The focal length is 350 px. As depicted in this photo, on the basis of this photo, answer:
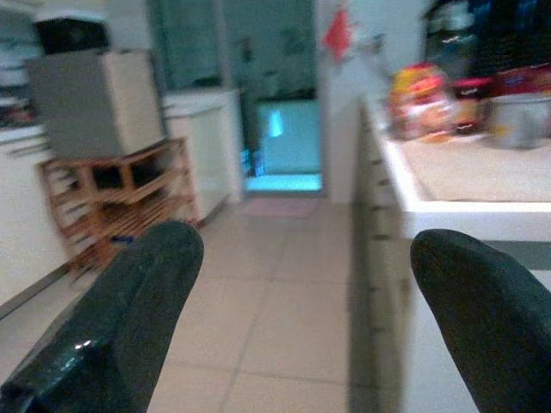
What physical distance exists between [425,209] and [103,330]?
36.3 centimetres

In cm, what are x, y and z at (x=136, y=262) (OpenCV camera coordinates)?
(-2.9, 1.1, 7.1)

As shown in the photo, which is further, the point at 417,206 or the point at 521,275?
the point at 417,206

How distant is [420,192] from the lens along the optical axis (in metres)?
0.414

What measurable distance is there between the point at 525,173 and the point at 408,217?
206 mm

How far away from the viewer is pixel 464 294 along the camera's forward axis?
0.260 ft

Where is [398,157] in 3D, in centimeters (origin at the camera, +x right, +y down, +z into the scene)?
(19.0, -8.0, 56.0)

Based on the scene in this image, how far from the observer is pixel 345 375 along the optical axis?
1047mm

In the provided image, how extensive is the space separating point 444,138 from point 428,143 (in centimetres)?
3.6

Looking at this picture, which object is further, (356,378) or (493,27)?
(356,378)

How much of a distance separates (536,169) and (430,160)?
0.133 metres

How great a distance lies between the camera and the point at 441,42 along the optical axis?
2.358ft

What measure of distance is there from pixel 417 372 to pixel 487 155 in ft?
1.120

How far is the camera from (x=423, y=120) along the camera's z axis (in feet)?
2.131

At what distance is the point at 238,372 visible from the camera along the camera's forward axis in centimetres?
108.1

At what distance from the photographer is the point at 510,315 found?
65 mm

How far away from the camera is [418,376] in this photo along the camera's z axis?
0.463m

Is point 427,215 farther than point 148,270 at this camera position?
Yes

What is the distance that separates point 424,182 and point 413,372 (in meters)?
0.251

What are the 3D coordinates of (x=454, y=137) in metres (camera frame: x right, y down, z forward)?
(0.347, -0.140, 0.692)

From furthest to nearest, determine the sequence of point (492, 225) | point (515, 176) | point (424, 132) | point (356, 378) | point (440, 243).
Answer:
1. point (356, 378)
2. point (424, 132)
3. point (515, 176)
4. point (492, 225)
5. point (440, 243)

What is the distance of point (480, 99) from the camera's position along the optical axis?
67.9 centimetres

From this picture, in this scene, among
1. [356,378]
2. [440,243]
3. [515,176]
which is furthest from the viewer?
[356,378]
